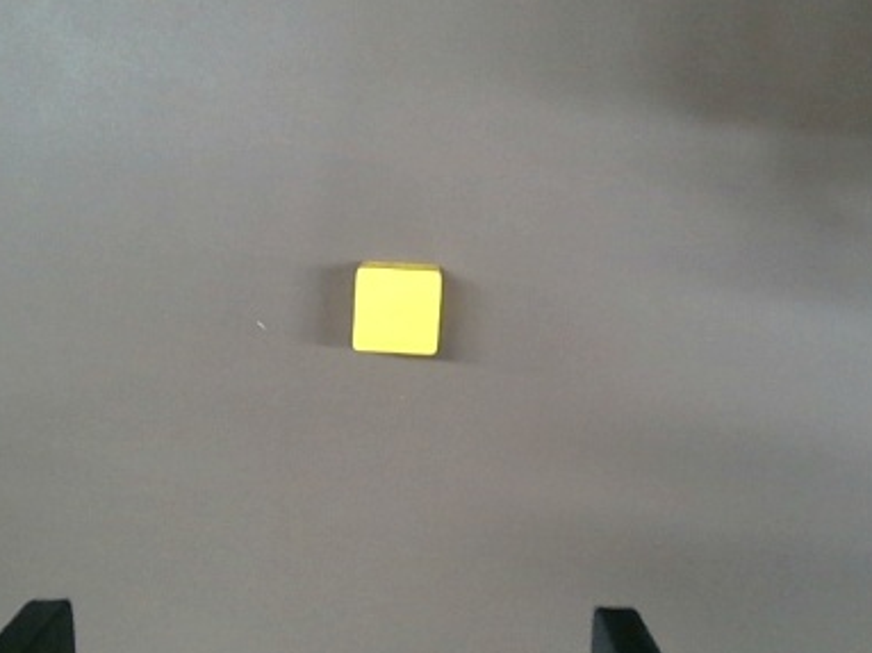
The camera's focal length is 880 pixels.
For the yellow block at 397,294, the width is 4.9 centimetres.
